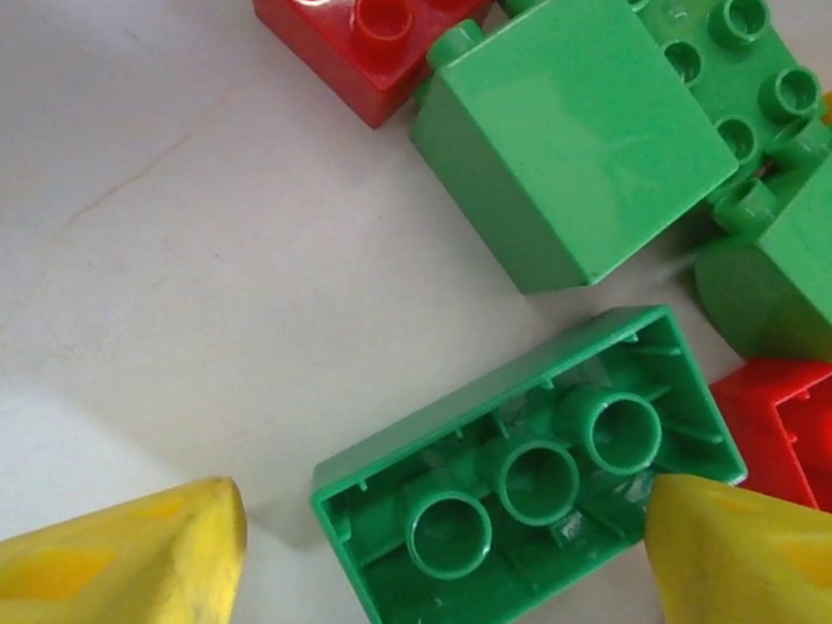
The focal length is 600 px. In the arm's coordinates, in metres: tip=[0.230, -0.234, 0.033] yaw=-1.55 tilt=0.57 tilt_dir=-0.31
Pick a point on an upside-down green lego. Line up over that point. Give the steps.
Upside-down green lego: pixel (535, 482)
Going straight down, the gripper lands at: (443, 506)
Offset right in the image: about 0.016 m
Offset up in the image: about 0.002 m
Image right, in the arm's axes = (cos(yaw), sin(yaw)) = (cos(-1.55), sin(-1.55)) = (0.021, -1.000)
Image up, in the arm's axes = (-sin(yaw), cos(yaw)) = (1.000, 0.021)
Move = offset right * image right + offset up * image up = 0.016 * (0.021, -1.000) + 0.002 * (1.000, 0.021) = (0.002, -0.016) m
New position = tip + move = (0.230, -0.234) + (0.002, -0.016) = (0.232, -0.250) m
Distance to move = sqrt(0.002^2 + (-0.016)^2) = 0.016 m
Already lined up (within 0.02 m)? 0.016 < 0.02, so yes
